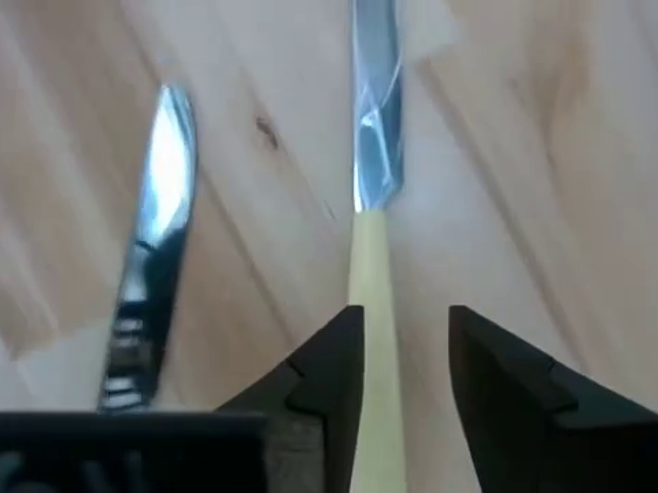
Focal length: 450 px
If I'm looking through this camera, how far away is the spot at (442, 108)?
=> 6 inches
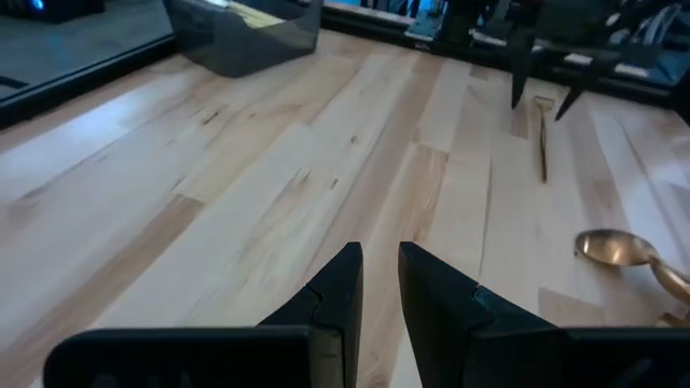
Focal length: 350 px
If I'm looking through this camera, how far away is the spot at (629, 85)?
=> 21 inches
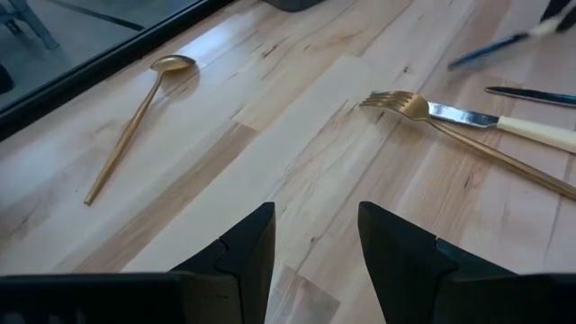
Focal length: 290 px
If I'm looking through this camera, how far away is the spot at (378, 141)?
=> 10 inches
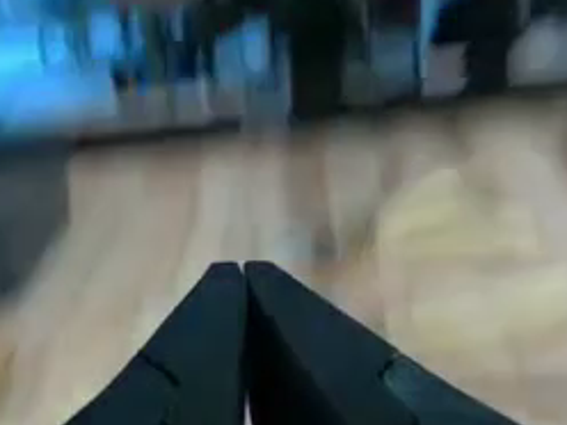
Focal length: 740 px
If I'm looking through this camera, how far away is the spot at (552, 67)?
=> 32 inches
